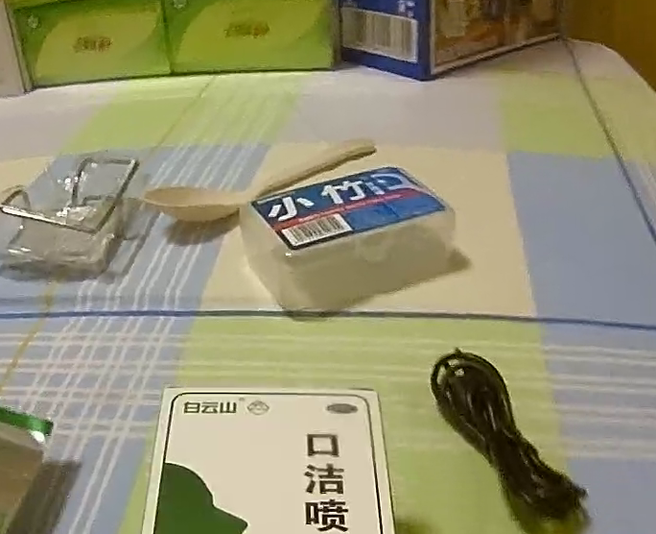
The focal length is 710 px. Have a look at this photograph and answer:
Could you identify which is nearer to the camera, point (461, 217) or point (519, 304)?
point (519, 304)

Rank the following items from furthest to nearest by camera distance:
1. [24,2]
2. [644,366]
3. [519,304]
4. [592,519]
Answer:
[24,2] > [519,304] > [644,366] > [592,519]

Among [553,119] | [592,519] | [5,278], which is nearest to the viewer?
[592,519]

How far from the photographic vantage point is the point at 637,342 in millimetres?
282

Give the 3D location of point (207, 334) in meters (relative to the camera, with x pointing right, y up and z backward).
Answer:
(-0.049, -0.027, -0.292)

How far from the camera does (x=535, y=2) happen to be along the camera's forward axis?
0.610 metres

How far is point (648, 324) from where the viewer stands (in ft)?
0.959

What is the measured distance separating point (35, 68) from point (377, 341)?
1.466 feet

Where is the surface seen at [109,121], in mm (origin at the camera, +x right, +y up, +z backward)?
(-154, 111, -500)

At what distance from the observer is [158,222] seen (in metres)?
0.370

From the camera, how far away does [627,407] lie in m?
0.250

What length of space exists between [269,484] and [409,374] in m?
0.143

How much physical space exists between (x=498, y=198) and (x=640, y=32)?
0.398m

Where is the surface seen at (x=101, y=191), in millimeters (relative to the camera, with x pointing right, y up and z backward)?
(-111, 41, -347)

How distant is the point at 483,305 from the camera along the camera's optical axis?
0.303 metres

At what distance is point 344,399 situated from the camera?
0.151 meters

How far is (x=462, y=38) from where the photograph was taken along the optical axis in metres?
0.552

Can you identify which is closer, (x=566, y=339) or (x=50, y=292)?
(x=566, y=339)

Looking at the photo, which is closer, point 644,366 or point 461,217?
point 644,366

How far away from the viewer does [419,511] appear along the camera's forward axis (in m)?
0.213

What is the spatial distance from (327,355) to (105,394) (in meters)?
0.088

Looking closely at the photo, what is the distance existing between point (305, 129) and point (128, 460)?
0.283m

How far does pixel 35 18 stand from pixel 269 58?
200mm
